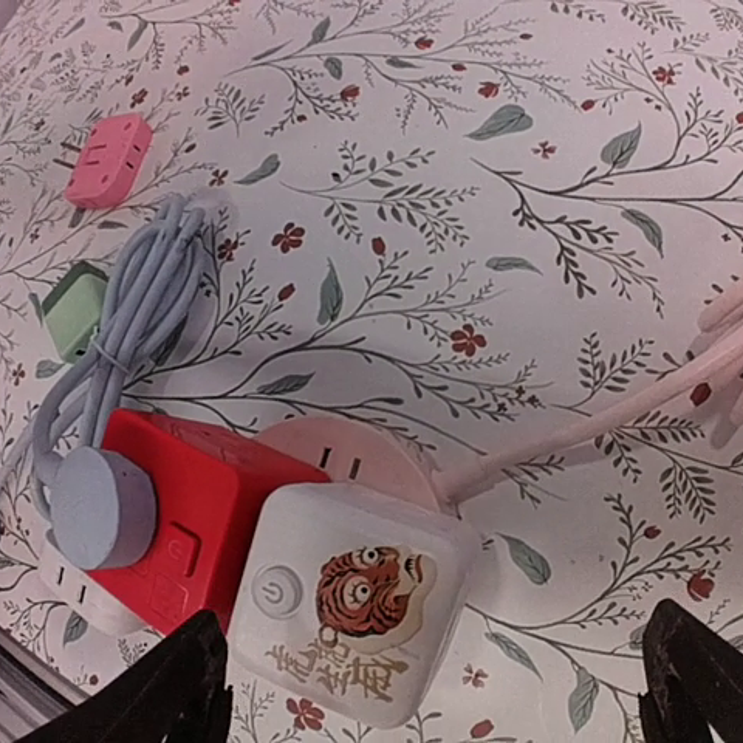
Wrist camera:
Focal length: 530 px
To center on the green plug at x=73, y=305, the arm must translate left.
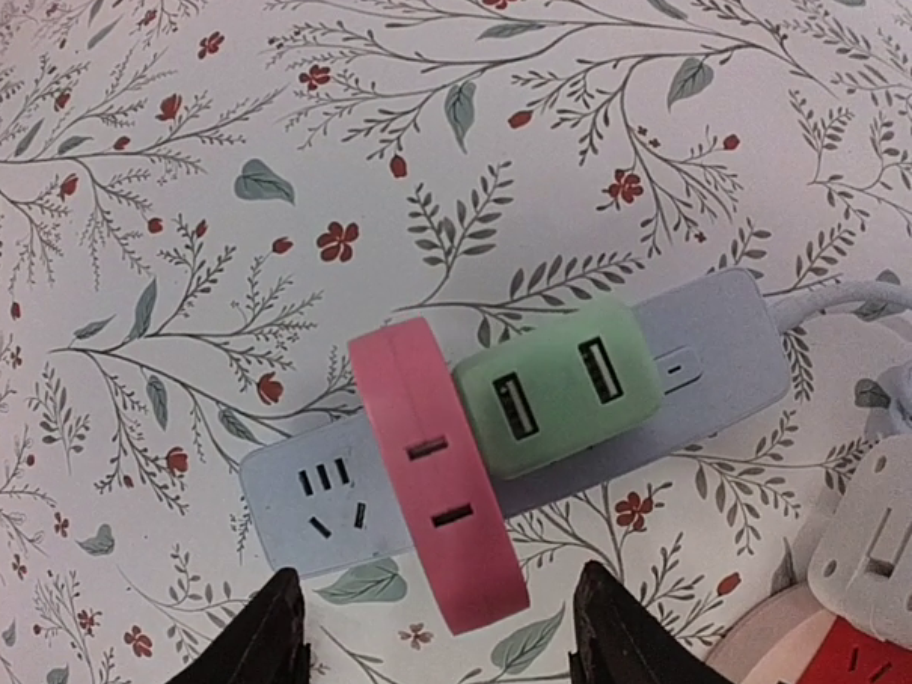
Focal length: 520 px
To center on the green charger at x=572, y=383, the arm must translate right.
